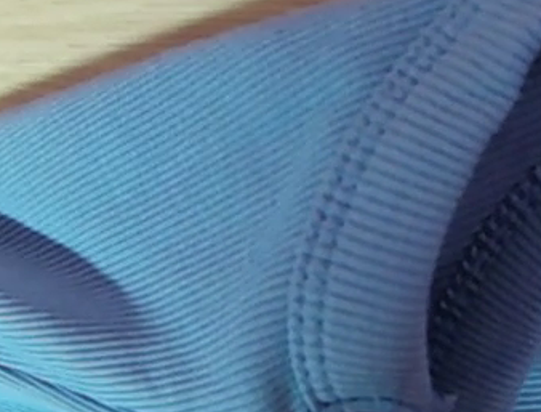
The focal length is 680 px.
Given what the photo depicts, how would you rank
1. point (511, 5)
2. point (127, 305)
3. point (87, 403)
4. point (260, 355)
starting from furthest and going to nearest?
point (87, 403) > point (127, 305) > point (260, 355) > point (511, 5)

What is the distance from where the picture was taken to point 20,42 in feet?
0.482

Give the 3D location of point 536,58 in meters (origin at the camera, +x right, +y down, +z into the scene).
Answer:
(0.040, -0.022, 0.096)

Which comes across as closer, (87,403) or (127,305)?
(127,305)

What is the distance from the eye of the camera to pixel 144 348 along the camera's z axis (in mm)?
128

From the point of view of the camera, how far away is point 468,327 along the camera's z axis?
0.339ft

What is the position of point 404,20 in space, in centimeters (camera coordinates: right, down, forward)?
(2.0, -2.8, 9.7)

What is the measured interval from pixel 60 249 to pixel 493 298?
92 millimetres

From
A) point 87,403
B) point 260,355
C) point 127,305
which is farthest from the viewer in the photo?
point 87,403

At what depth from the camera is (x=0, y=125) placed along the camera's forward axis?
146 millimetres

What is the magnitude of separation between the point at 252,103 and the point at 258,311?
3.4 cm

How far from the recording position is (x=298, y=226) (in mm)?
101

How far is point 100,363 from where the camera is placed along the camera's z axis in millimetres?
132

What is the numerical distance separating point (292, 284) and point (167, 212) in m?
0.034

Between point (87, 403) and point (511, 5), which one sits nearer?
point (511, 5)

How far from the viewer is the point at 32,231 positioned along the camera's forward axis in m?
0.147

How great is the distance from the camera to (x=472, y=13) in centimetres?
8.9

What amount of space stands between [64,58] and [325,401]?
3.59 inches

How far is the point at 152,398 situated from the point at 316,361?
0.044 meters

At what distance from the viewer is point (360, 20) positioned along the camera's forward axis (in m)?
0.101

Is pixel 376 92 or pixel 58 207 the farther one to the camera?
pixel 58 207

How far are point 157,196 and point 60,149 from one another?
0.090ft

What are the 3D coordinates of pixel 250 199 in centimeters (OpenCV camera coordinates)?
(-0.3, -0.1, 11.4)
